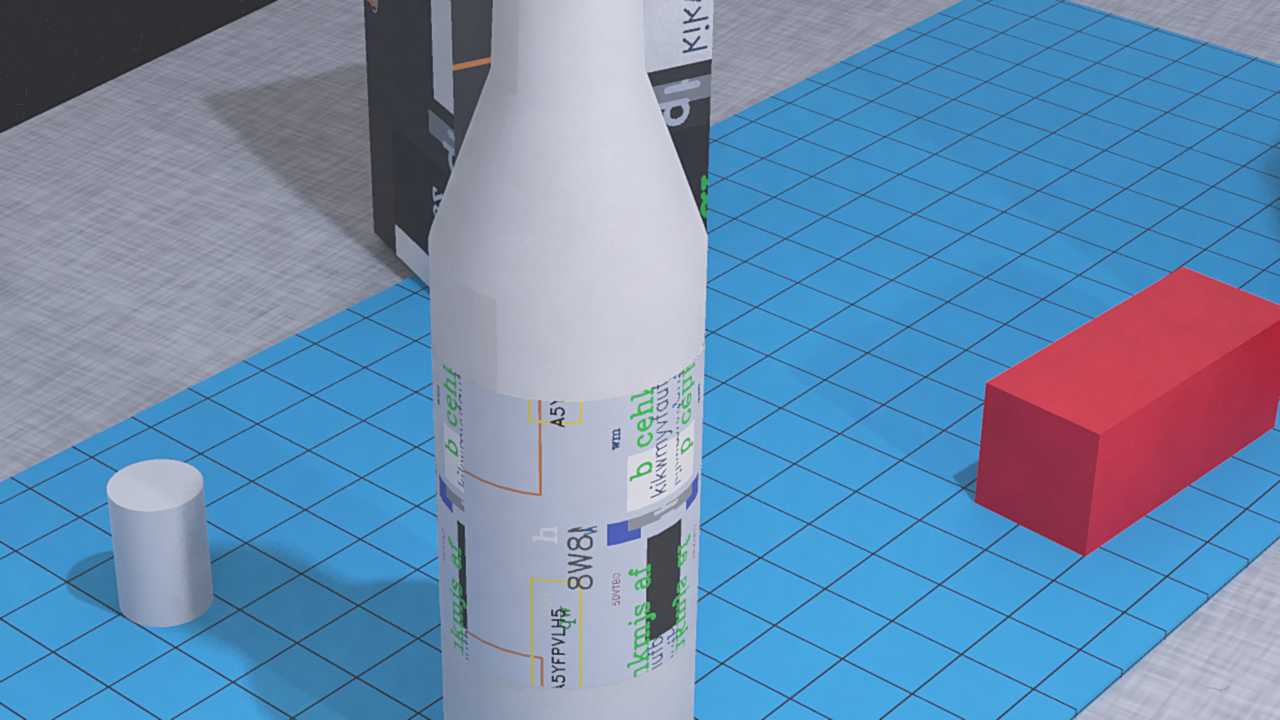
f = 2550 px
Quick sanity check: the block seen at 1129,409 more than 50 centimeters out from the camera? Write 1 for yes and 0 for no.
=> 1
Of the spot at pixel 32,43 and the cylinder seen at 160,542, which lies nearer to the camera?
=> cylinder seen at 160,542
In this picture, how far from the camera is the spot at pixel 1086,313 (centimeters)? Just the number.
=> 80.5
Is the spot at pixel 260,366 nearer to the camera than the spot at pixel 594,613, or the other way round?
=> spot at pixel 594,613
